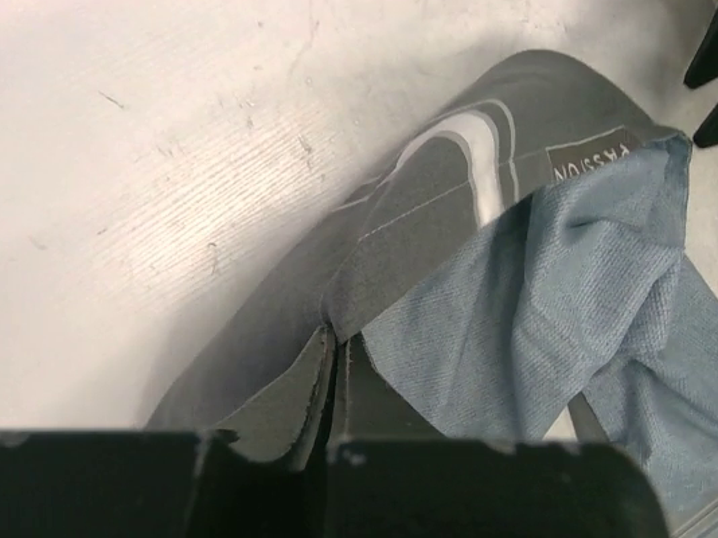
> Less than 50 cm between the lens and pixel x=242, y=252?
Yep.
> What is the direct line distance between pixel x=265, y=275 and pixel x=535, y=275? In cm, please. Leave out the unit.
18.6
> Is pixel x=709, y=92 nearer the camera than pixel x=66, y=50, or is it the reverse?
pixel x=66, y=50
